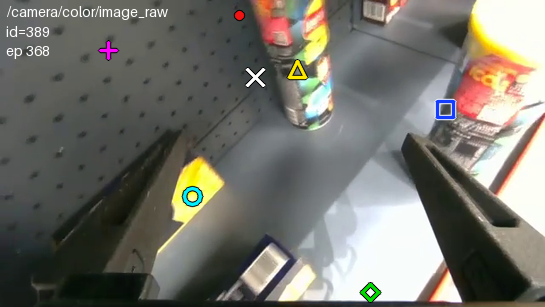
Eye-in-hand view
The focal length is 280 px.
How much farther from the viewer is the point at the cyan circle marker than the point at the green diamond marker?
6.3 centimeters
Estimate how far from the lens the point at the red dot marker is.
31.8 centimeters
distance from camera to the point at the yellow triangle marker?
31.0 centimeters
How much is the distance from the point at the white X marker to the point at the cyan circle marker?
18.1 centimeters
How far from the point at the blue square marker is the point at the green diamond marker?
19.0 centimeters
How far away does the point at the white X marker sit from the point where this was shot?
38.5 centimeters
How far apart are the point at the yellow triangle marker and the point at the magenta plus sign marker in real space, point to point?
18.4 centimeters
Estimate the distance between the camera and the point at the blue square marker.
22.1 centimeters
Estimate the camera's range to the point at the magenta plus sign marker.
24.1 centimeters
